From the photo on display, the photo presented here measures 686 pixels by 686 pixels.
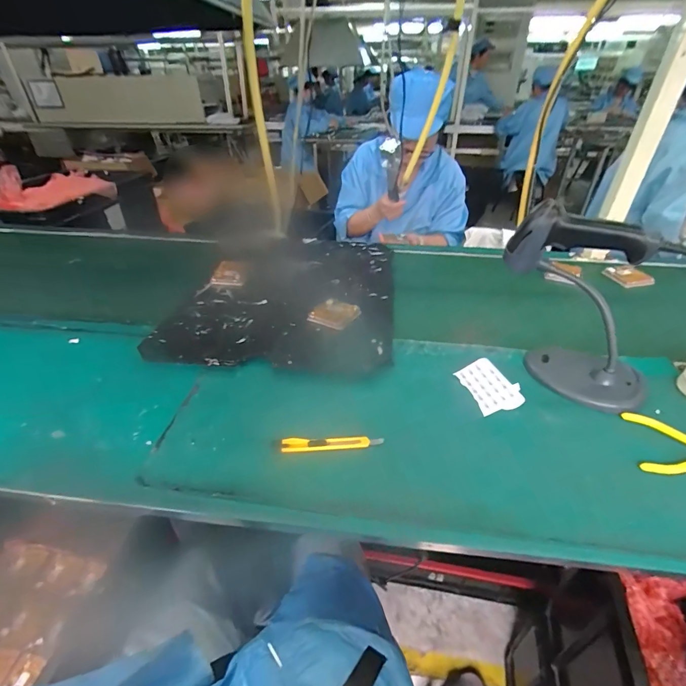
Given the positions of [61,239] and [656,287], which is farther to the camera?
[61,239]

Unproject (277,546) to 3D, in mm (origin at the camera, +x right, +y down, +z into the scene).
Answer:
(-108, 334, 608)

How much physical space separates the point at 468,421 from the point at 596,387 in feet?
0.689

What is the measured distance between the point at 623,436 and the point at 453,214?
1036 mm

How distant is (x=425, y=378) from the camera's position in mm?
587

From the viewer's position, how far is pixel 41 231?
45.17 inches

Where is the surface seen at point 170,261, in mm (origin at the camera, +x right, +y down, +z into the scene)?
(-472, -224, 1011)

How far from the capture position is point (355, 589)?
0.577 metres

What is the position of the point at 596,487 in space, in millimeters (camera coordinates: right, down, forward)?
(300, 171, 438)

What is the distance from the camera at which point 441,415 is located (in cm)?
53.1

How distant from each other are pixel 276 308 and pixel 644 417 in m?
0.624

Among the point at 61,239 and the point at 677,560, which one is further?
the point at 61,239

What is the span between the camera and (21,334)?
717 mm

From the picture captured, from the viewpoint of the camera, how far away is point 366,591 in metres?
0.575

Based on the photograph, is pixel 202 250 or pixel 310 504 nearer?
pixel 310 504

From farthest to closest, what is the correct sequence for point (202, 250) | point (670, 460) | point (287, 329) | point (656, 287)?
point (202, 250) > point (656, 287) > point (287, 329) > point (670, 460)

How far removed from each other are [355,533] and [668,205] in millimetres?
1396

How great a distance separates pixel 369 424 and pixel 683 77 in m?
0.924

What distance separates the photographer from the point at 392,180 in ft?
3.364

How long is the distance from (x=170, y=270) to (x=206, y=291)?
0.271m

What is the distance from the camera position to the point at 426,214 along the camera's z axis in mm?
1346

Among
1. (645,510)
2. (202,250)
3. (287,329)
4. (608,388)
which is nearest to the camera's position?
(645,510)

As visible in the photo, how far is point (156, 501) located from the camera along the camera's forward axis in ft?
1.422
